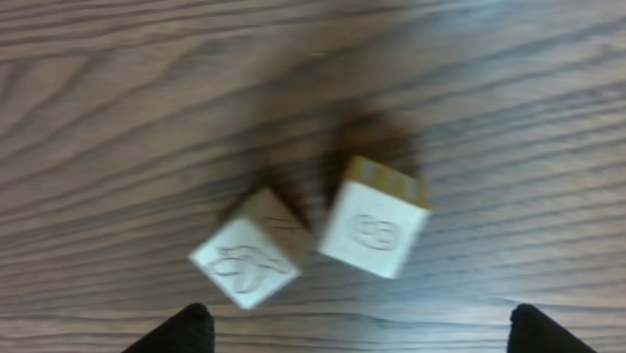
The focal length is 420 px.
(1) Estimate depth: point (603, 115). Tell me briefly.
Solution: 14.5 centimetres.
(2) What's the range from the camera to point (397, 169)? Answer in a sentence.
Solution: That's 16.7 centimetres.
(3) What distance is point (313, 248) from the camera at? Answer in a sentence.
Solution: It's about 18.5 centimetres away.
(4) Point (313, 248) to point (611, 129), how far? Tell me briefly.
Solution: Roughly 12.7 centimetres in a straight line.
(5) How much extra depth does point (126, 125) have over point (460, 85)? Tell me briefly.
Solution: 3.1 centimetres farther.
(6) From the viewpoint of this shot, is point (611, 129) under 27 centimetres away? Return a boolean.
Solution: True
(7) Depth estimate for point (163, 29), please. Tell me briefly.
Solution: 16.7 centimetres, roughly.
